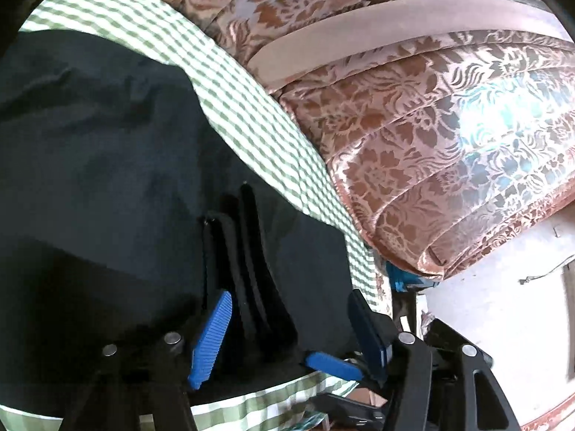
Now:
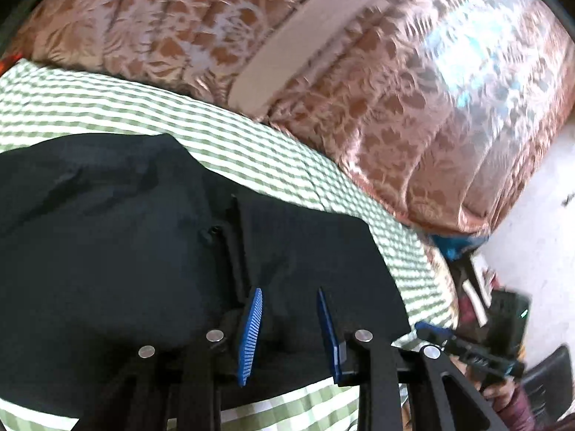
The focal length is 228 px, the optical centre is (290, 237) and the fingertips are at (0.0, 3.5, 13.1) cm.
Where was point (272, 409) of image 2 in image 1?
[209, 413]
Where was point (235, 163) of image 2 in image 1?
[233, 127]
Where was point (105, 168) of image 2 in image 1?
[96, 80]
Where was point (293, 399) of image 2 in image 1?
[230, 405]
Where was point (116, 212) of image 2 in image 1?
[91, 138]
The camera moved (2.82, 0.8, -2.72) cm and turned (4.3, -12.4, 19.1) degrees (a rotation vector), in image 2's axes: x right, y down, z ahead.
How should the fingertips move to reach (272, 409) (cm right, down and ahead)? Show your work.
Same point in image 1: (209, 413)
Lens distortion: large, but it has little effect on this depth
Corrected for the turn = (209, 413) rotated by (-4.3, 12.4, -19.1) degrees = (323, 447)
Shift in x = 323 - 272 = 51 px
Pixels from centre = 323 - 290 = 33 px
Depth = (focal length × move right - pixels from centre × move ahead) / shift = (228 × 2.82 - 33 × (-2.72)) / 51 = (642.96 - (-89.76)) / 51 = 732.72 / 51 = 14.4 cm
Right of the camera ≈ -1.4 cm
Down from the camera ≈ 13.8 cm
Offset = (right, down, depth) - fingertips = (-1.4, 13.8, 14.4) - (0.0, 3.5, 13.1) = (-1.4, 10.3, 1.3) cm
Would closing now pinch that exact spot? no
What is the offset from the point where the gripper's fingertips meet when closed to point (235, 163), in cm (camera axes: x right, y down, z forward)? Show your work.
Same point in image 1: (233, 127)
Lens distortion: too large to triangulate
Depth ≈ 32.7 cm
Right of the camera ≈ -8.4 cm
Down from the camera ≈ -11.2 cm
Offset = (right, down, depth) - fingertips = (-8.4, -11.2, 32.7) - (0.0, 3.5, 13.1) = (-8.4, -14.7, 19.6) cm
Would closing now pinch that exact spot? no
